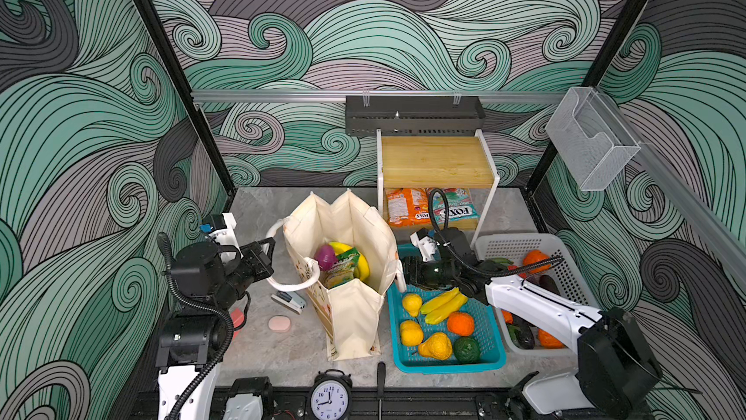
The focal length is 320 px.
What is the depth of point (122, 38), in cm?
73.2
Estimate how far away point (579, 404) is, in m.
0.522
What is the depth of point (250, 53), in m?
0.871
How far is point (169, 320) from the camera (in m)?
0.445
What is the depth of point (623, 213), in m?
0.840
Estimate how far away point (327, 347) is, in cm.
84.7
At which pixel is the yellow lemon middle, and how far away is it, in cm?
(412, 303), 88.4 cm
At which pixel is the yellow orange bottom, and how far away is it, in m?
(412, 334), 0.820 m
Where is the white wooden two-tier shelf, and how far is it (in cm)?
(404, 162), 82.2 cm
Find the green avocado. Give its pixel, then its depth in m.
(466, 348), 0.797 m
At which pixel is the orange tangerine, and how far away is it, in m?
(461, 323), 0.833 m
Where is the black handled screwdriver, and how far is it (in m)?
(381, 368), 0.809 m
